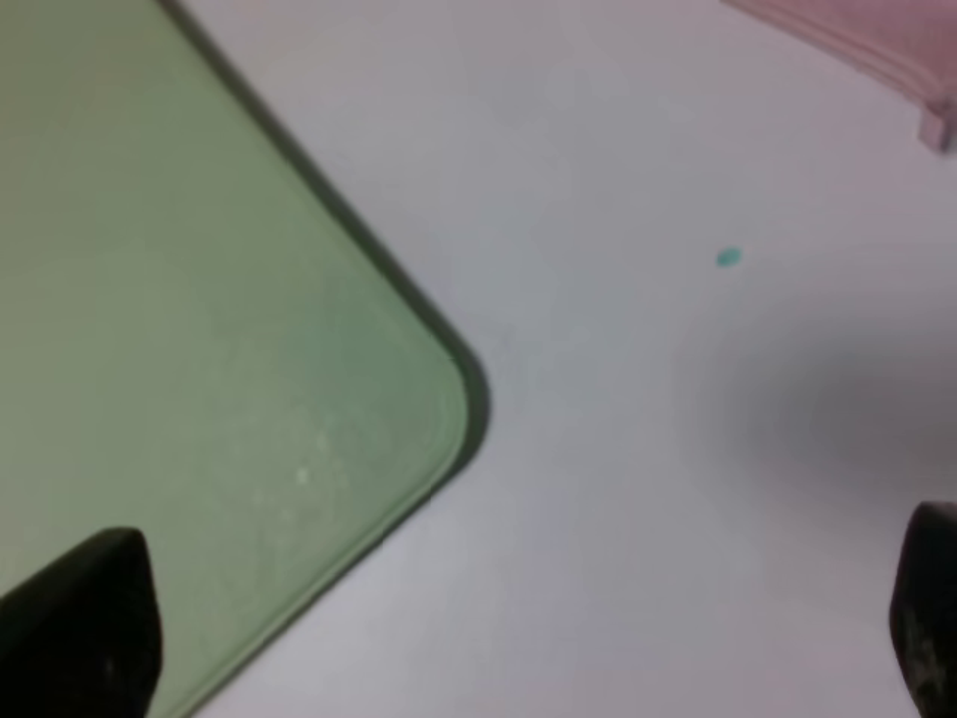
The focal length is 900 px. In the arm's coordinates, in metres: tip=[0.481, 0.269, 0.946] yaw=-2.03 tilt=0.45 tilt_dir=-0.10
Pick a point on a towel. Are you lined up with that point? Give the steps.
Towel: pixel (875, 45)
Where the gripper would land: (591, 453)
Offset right in the image: about 0.097 m
Offset up in the image: about 0.140 m
Image right, in the arm's axes = (cos(yaw), sin(yaw)) = (cos(-2.03), sin(-2.03)) = (-0.443, -0.896)
Image up, in the arm's axes = (-sin(yaw), cos(yaw)) = (0.896, -0.443)
Move = offset right * image right + offset up * image up = 0.097 * (-0.443, -0.896) + 0.140 * (0.896, -0.443) = (0.082, -0.149) m
Goal = tip + move = (0.481, 0.269) + (0.082, -0.149) = (0.563, 0.120) m
Distance to move = sqrt(0.082^2 + (-0.149)^2) = 0.170 m
Lined up (within 0.02 m)? 0.170 >= 0.02, so no
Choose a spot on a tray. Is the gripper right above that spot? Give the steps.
Tray: pixel (180, 299)
Where the gripper would land: (591, 453)
Offset right in the image: about -0.163 m
Offset up in the image: about 0.061 m
Image right, in the arm's axes = (cos(yaw), sin(yaw)) = (cos(-2.03), sin(-2.03)) = (-0.443, -0.896)
Image up, in the arm's axes = (-sin(yaw), cos(yaw)) = (0.896, -0.443)
Move = offset right * image right + offset up * image up = -0.163 * (-0.443, -0.896) + 0.061 * (0.896, -0.443) = (0.127, 0.119) m
Goal = tip + move = (0.481, 0.269) + (0.127, 0.119) = (0.608, 0.388) m
Distance to move = sqrt(0.127^2 + 0.119^2) = 0.174 m
Lined up (within 0.02 m)? 0.174 >= 0.02, so no
